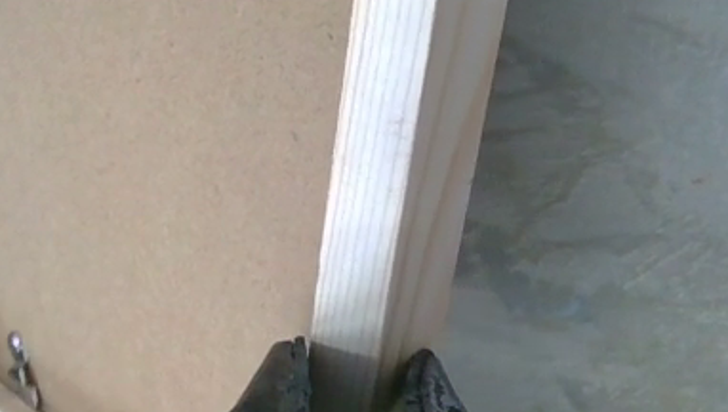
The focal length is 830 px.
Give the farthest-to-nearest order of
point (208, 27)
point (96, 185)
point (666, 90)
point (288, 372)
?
point (666, 90)
point (96, 185)
point (208, 27)
point (288, 372)

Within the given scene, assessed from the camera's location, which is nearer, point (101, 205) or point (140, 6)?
point (140, 6)

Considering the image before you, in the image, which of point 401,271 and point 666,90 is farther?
point 666,90

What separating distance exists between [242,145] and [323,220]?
0.023m

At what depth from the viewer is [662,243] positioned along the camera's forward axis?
24.2 cm

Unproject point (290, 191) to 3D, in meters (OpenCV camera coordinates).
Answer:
(-0.014, -0.003, 0.153)

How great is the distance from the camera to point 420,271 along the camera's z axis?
12.8cm

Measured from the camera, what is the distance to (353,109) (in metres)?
0.117

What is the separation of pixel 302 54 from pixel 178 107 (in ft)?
0.117

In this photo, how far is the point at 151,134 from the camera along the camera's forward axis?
17.4 centimetres

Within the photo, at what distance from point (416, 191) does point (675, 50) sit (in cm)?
12.6

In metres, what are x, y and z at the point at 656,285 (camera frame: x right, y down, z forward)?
(0.089, 0.024, 0.250)

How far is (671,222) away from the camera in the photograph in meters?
0.238

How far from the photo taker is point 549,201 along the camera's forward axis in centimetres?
25.6

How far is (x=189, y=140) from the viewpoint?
0.167 metres

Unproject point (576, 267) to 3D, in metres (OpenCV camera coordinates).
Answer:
(0.067, 0.020, 0.262)

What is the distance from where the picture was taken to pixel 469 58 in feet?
0.391

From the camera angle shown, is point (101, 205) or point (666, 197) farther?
point (666, 197)

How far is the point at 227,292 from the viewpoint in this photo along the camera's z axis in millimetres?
171

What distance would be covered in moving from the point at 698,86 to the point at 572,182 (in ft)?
0.156

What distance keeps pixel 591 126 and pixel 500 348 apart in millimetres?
96

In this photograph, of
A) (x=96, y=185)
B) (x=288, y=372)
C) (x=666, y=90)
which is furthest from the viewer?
(x=666, y=90)
